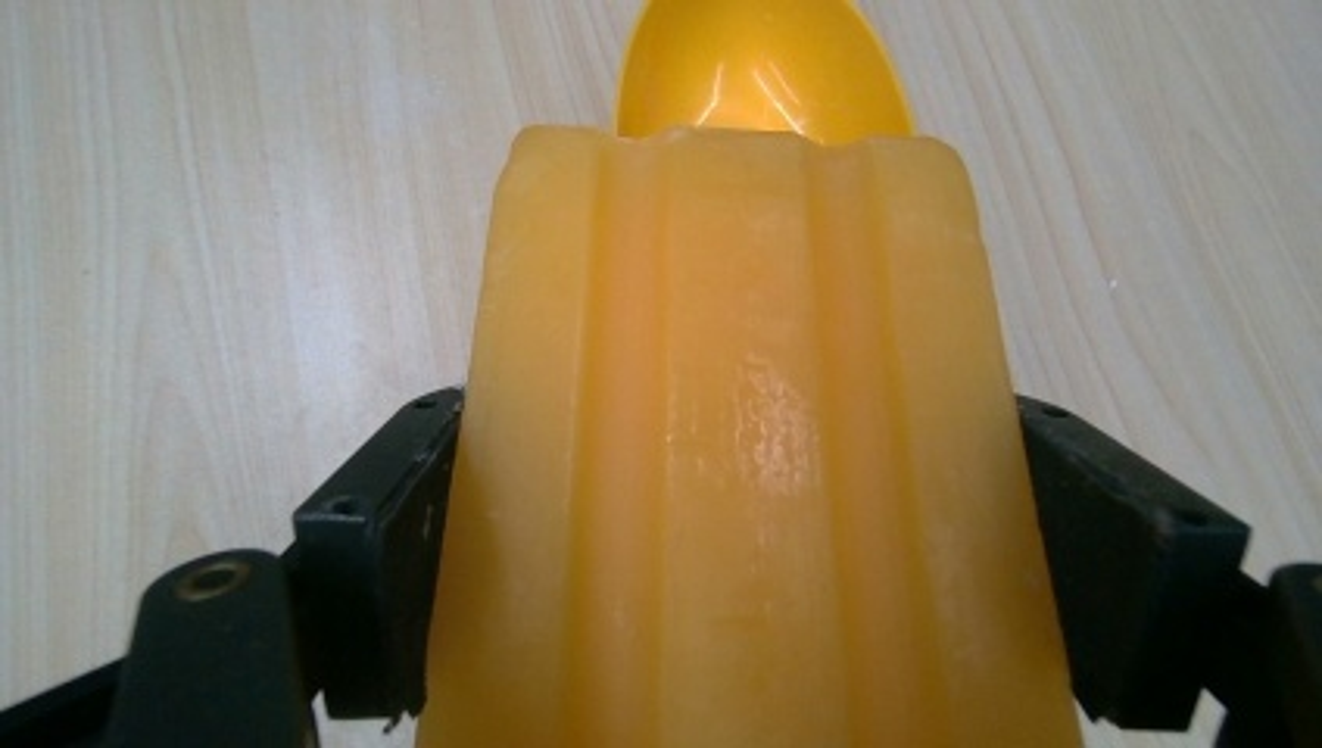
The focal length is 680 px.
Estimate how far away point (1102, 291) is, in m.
0.226
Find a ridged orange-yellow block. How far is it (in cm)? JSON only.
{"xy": [746, 568], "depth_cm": 7.2}
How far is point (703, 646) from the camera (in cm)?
7.0
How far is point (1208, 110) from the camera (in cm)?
24.6
